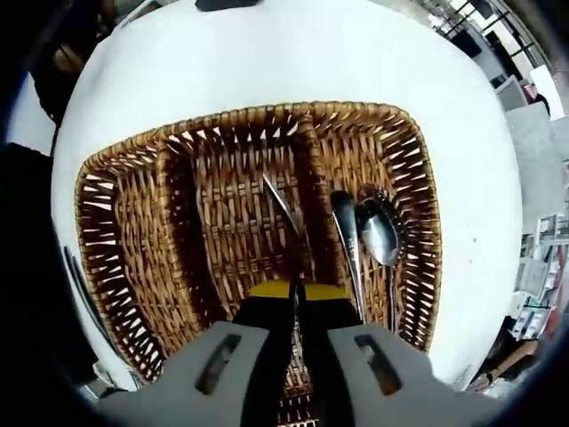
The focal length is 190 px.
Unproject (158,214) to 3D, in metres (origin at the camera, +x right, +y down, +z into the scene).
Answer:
(-0.103, 0.013, 0.115)

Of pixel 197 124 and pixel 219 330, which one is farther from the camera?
pixel 197 124

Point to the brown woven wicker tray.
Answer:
(124, 267)

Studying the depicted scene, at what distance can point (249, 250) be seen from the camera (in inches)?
4.96

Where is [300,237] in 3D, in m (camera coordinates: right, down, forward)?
(0.005, 0.028, 0.132)

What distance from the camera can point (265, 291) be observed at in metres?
0.088

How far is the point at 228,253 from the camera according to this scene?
123 millimetres

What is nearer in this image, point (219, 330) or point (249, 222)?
point (219, 330)

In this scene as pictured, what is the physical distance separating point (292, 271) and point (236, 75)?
0.573 ft

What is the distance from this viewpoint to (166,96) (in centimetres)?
12.6

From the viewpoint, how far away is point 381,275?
14.2 centimetres

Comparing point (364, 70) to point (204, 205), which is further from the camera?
point (364, 70)

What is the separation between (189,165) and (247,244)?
0.228ft

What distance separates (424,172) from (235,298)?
0.544 ft

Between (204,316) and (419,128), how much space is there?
0.616ft

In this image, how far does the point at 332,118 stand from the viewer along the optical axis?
0.110 meters

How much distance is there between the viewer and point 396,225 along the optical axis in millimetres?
137

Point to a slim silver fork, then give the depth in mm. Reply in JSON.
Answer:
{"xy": [283, 203], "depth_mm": 133}

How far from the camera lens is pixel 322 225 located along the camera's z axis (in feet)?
0.343
